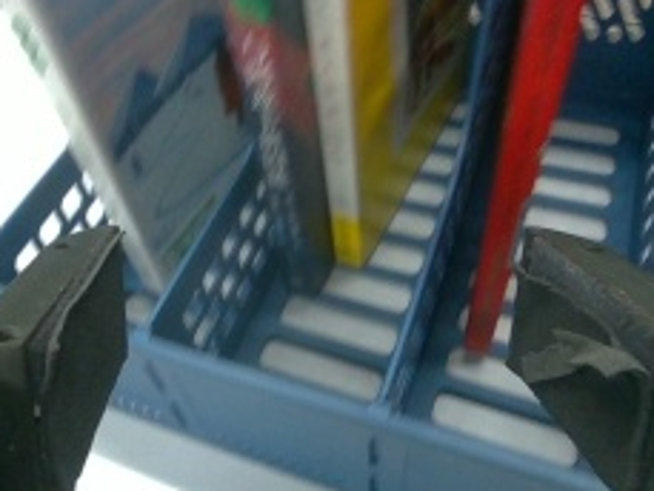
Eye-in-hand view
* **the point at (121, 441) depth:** 27.7 cm
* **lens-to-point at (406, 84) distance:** 28.9 cm
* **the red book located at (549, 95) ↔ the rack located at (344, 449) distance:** 13.0 cm
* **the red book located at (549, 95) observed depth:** 18.2 cm
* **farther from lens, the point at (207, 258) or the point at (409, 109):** the point at (409, 109)
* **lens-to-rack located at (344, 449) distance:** 21.5 cm
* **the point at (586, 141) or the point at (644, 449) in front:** the point at (644, 449)
